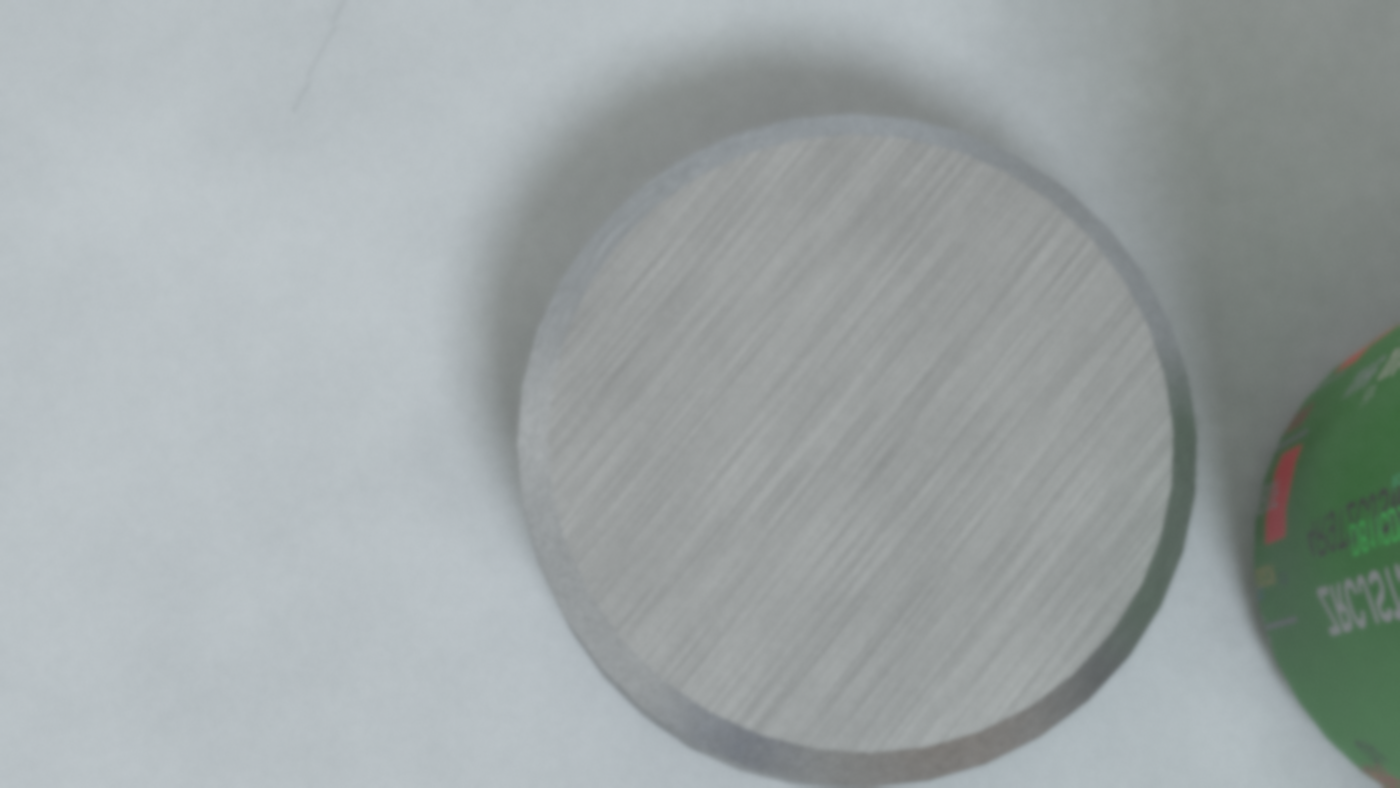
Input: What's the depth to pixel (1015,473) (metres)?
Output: about 0.265 m
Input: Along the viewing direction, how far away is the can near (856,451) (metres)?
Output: about 0.265 m
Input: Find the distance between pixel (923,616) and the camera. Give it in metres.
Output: about 0.262 m
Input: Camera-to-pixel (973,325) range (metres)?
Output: about 0.268 m
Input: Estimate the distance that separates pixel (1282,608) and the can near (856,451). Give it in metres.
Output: about 0.063 m
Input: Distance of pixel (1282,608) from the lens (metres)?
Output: about 0.281 m
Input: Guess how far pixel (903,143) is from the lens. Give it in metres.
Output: about 0.273 m
